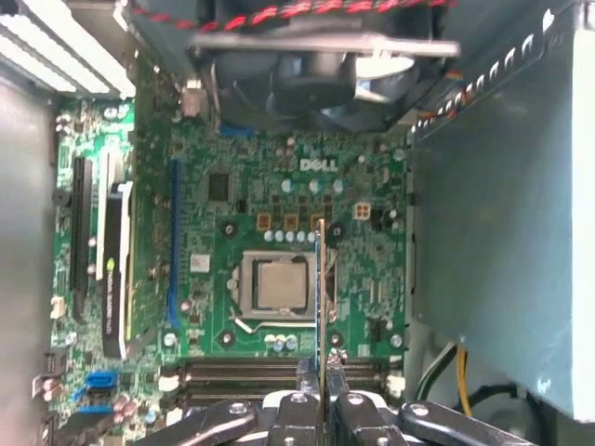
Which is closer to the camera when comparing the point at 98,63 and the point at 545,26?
the point at 545,26

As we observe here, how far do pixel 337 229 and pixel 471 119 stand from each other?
109mm

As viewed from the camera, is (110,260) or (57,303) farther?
(57,303)

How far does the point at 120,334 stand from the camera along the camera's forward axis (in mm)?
183

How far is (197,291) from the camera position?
0.253 metres

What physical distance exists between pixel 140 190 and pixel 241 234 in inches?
3.19

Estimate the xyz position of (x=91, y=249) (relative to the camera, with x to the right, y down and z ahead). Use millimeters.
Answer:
(-136, 14, 243)

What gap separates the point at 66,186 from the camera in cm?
25.1

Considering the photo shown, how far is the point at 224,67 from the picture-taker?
15.4 cm

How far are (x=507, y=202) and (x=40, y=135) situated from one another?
0.278m

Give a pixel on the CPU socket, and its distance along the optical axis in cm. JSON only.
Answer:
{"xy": [278, 283], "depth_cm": 25.1}

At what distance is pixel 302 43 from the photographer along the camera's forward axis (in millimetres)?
118

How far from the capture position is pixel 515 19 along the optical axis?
0.479ft

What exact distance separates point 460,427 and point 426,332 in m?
0.183

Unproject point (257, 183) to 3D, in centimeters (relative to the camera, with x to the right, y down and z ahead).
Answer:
(-2.7, -3.1, 25.8)

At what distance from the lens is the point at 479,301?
7.11 inches

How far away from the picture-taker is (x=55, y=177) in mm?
255

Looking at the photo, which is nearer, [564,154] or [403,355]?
[564,154]
